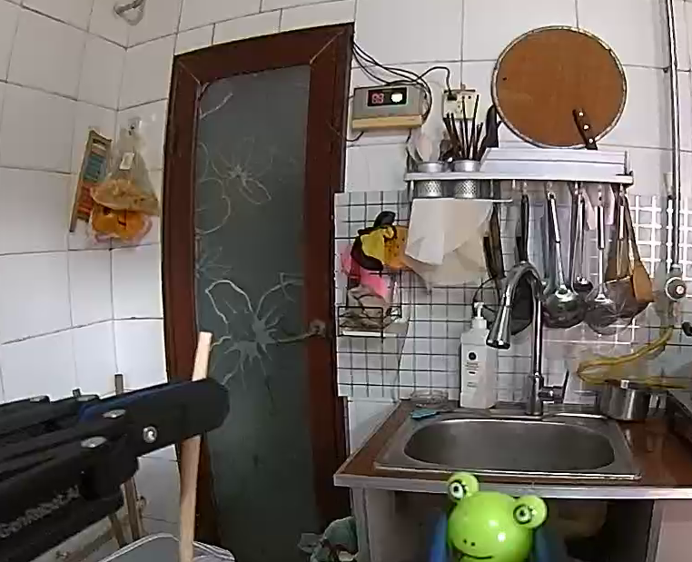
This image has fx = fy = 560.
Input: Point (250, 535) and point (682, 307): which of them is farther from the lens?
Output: point (250, 535)
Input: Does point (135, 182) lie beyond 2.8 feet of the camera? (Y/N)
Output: Y.
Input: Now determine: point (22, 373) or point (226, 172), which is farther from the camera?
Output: point (226, 172)
